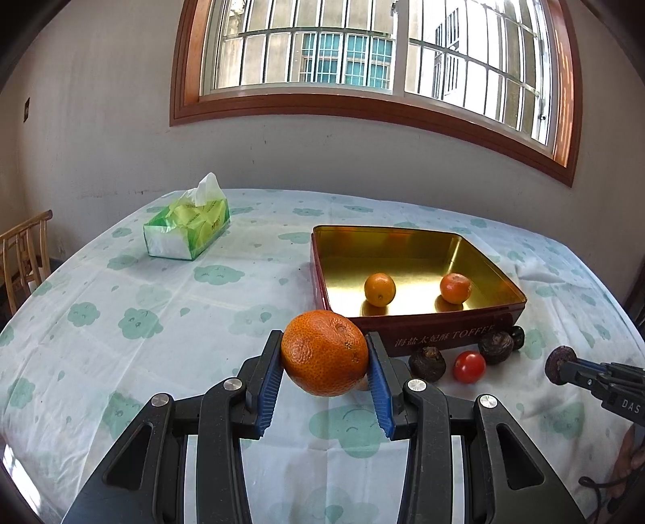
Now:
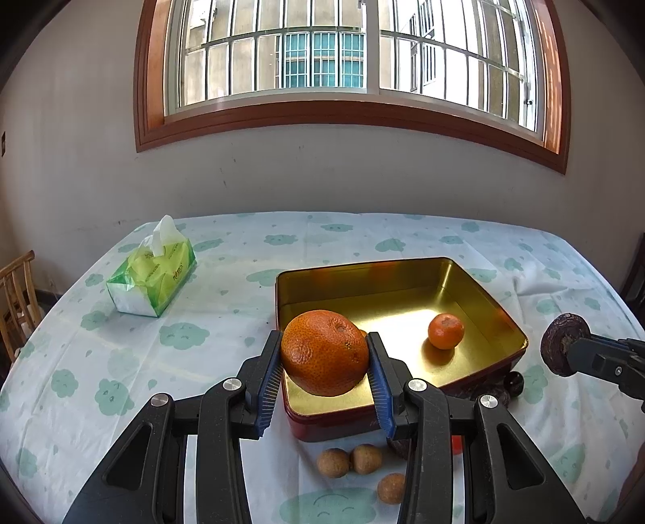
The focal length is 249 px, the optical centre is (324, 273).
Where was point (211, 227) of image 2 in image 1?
[240, 197]
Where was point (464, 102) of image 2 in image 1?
[481, 111]
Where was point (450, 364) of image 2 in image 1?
hidden
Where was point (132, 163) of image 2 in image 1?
[163, 135]
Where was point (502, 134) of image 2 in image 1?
[515, 144]
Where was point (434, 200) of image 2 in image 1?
[447, 198]
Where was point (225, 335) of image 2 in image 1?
[260, 276]
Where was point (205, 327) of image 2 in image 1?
[240, 269]
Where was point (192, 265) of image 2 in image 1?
[226, 223]
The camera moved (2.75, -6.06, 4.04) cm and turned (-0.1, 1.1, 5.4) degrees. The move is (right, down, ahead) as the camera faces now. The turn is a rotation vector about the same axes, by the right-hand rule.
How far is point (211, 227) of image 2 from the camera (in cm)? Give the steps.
In image 1: (240, 197)
Lens distortion: too large to triangulate
Estimated depth ≈ 52.4 cm
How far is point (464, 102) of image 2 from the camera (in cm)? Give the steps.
In image 1: (481, 111)
Lens distortion: too large to triangulate
Estimated depth ≈ 66.7 cm
